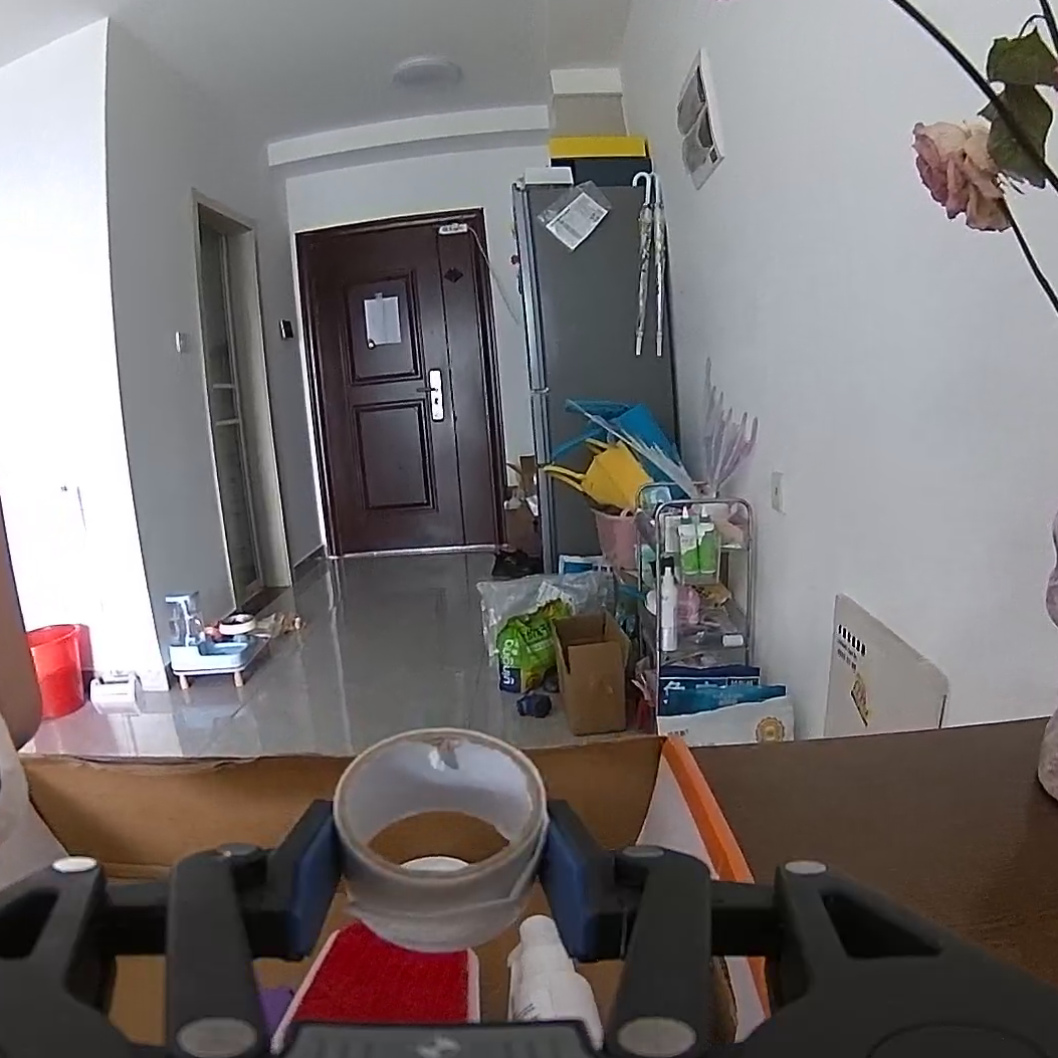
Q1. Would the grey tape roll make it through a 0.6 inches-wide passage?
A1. no

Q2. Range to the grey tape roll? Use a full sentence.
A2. In this image, the depth of the grey tape roll is roughly 4.8 inches.

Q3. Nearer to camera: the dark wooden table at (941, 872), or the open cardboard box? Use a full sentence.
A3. Between the dark wooden table and the open cardboard box, the one more in the foreground is the open cardboard box.

